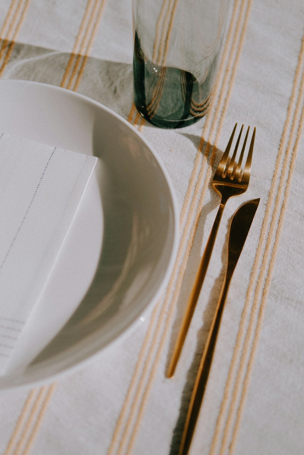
### length the fork handle at column 195, row 291 please
Round it.
5 inches

### Give the depth of the fork tine at column 249, row 160 relative to the camera. Round it.
13 inches

